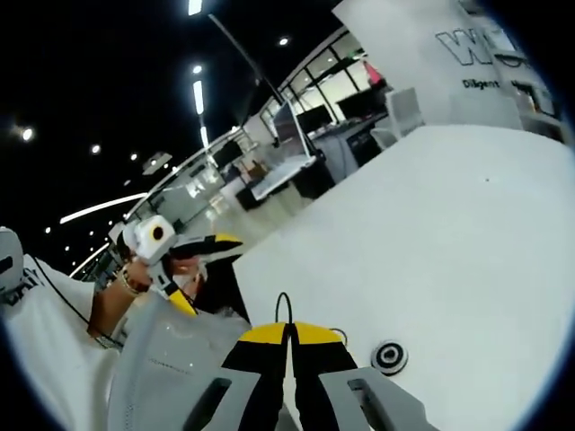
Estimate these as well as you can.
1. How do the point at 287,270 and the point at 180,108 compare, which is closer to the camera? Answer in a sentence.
That's the point at 287,270.
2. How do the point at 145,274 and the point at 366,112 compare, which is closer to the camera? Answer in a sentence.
That's the point at 145,274.
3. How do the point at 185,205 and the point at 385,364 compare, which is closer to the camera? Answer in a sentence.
That's the point at 385,364.
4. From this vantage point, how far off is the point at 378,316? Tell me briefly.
Maybe 217 millimeters.
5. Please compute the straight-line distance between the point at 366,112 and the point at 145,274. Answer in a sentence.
It comes to 3125 millimeters.
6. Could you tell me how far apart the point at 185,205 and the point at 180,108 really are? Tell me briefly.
Best guess: 2599 millimeters.
